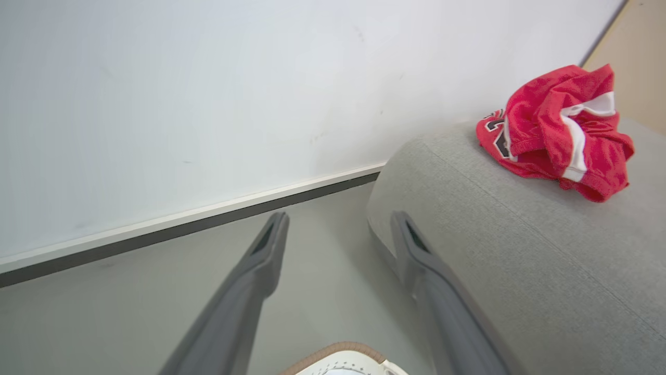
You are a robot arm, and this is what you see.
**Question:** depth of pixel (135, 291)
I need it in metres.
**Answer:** Roughly 0.486 m.

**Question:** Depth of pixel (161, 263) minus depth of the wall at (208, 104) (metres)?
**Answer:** 0.092 m farther.

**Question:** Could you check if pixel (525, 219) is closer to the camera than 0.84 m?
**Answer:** Yep.

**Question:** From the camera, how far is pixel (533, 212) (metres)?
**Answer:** Roughly 0.347 m from the viewpoint.

